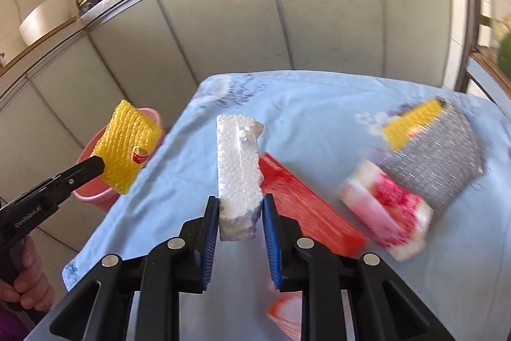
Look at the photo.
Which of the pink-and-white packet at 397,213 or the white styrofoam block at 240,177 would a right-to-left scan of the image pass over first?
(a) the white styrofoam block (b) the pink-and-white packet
(b) the pink-and-white packet
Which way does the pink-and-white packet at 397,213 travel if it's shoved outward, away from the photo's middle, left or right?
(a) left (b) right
(b) right
